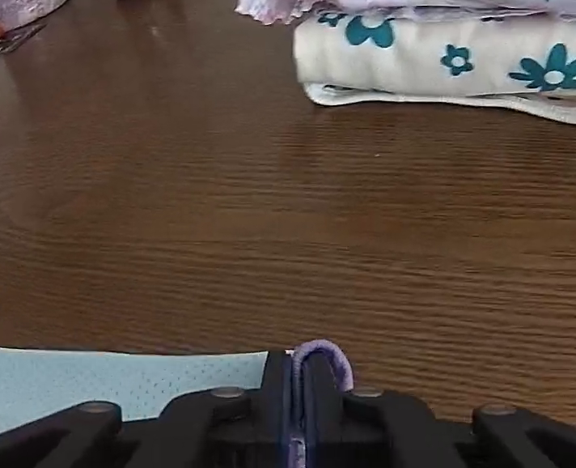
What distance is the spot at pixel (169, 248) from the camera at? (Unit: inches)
9.4 inches, roughly.
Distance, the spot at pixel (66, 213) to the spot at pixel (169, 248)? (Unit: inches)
It comes to 2.8 inches.
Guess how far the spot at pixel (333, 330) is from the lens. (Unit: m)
Estimated at 0.192 metres.
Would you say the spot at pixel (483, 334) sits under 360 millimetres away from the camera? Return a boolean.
True
